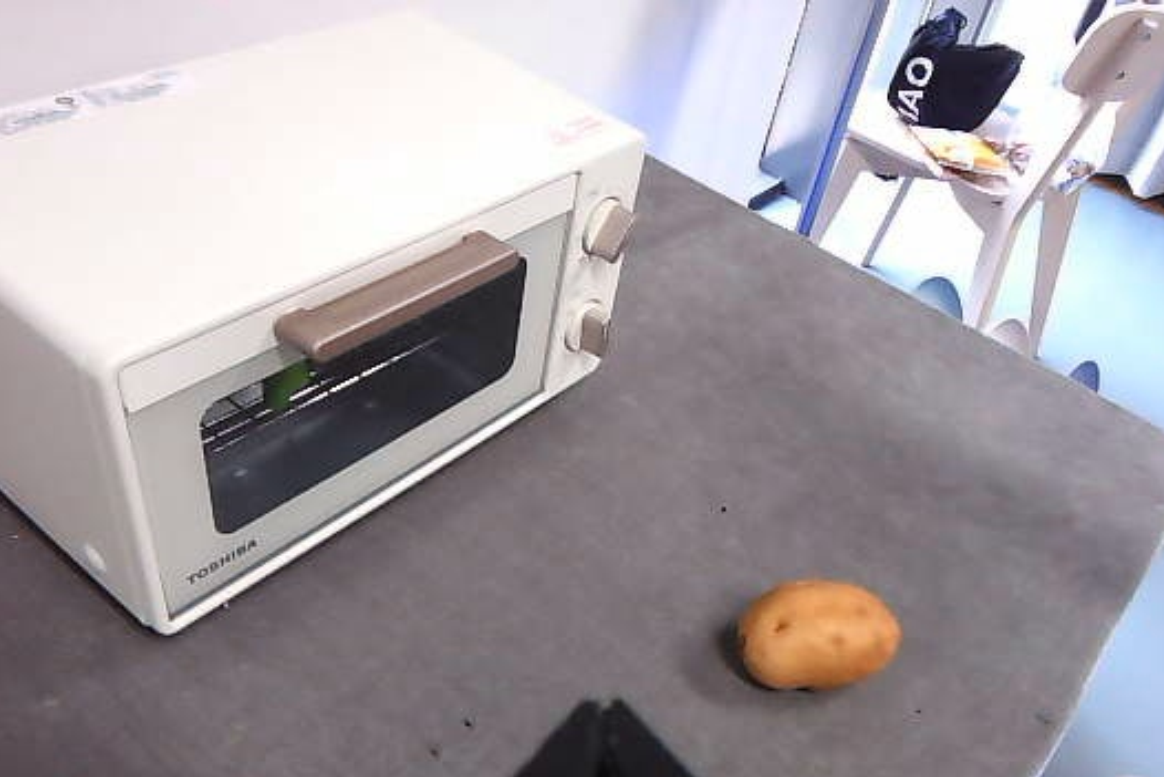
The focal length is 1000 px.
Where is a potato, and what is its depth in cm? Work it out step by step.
Location: (813, 632)
Endpoints: (740, 634), (901, 634)
Size in the image = 901 - 740 = 161 px
Actual size ≈ 9.2 cm
Distance from the camera = focal length · actual size / size in the image = 1000 · 9.2 / 161 = 57.1 cm
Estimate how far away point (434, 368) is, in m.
0.576
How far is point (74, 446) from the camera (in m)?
0.447
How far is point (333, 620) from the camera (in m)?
0.572
